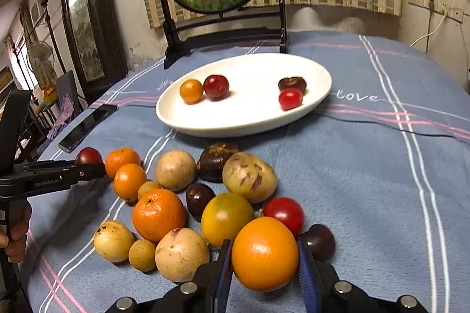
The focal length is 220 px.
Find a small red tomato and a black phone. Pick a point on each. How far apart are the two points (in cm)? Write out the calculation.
Small red tomato: at (286, 210), depth ≈ 15.1 cm
Black phone: at (103, 111), depth ≈ 38.3 cm
Offset in the image plane ≈ 43.1 cm
Depth offset = 38.3 − 15.1 = 23.2 cm
Total distance = √(offset in the image plane² + depth offset²) = √(43.1² + 23.2²) = 48.9 cm
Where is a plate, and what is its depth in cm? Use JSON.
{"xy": [250, 109], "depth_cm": 28.6}
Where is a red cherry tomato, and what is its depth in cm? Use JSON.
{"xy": [216, 85], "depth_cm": 29.4}
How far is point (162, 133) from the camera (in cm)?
28.8
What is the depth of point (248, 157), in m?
0.176
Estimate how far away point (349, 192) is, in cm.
18.4
